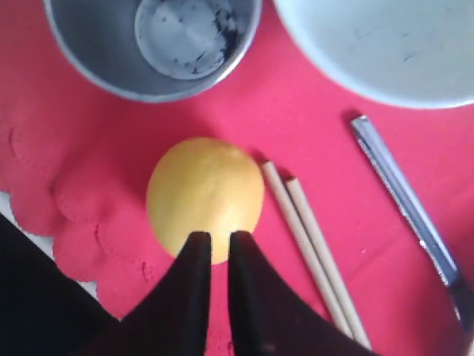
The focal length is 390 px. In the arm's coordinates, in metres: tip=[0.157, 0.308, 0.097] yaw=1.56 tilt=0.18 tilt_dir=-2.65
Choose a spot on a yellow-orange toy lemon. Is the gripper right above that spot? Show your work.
Yellow-orange toy lemon: pixel (206, 185)
Where the gripper would land: (230, 203)
Gap right in the picture: about -0.010 m
Gap up in the picture: about 0.007 m
Picture right, in the arm's axes = (cos(yaw), sin(yaw)) = (cos(1.56), sin(1.56)) = (0.011, 1.000)
Picture up, in the arm's axes = (-sin(yaw), cos(yaw)) = (-1.000, 0.011)
Move = gap right * picture right + gap up * picture up = -0.010 * (0.011, 1.000) + 0.007 * (-1.000, 0.011) = (-0.007, -0.010) m
Target = tip + move = (0.157, 0.308) + (-0.007, -0.010) = (0.150, 0.298) m
Distance to move = sqrt((-0.007)^2 + (-0.010)^2) = 0.012 m
Lined up (within 0.02 m)? 0.012 < 0.02, so yes
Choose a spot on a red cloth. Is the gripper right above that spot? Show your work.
Red cloth: pixel (73, 150)
Where the gripper would land: (230, 203)
Gap right in the picture: about -0.092 m
Gap up in the picture: about 0.010 m
Picture right, in the arm's axes = (cos(yaw), sin(yaw)) = (cos(1.56), sin(1.56)) = (0.011, 1.000)
Picture up, in the arm's axes = (-sin(yaw), cos(yaw)) = (-1.000, 0.011)
Move = gap right * picture right + gap up * picture up = -0.092 * (0.011, 1.000) + 0.010 * (-1.000, 0.011) = (-0.011, -0.092) m
Target = tip + move = (0.157, 0.308) + (-0.011, -0.092) = (0.146, 0.216) m
Distance to move = sqrt((-0.011)^2 + (-0.092)^2) = 0.093 m
Lined up (within 0.02 m)? 0.093 >= 0.02, so no
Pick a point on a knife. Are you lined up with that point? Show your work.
Knife: pixel (371, 142)
Where the gripper would land: (230, 203)
Gap right in the picture: about 0.075 m
Gap up in the picture: about 0.021 m
Picture right, in the arm's axes = (cos(yaw), sin(yaw)) = (cos(1.56), sin(1.56)) = (0.011, 1.000)
Picture up, in the arm's axes = (-sin(yaw), cos(yaw)) = (-1.000, 0.011)
Move = gap right * picture right + gap up * picture up = 0.075 * (0.011, 1.000) + 0.021 * (-1.000, 0.011) = (-0.020, 0.075) m
Target = tip + move = (0.157, 0.308) + (-0.020, 0.075) = (0.137, 0.383) m
Distance to move = sqrt((-0.020)^2 + 0.075^2) = 0.078 m
Lined up (within 0.02 m)? 0.078 >= 0.02, so no
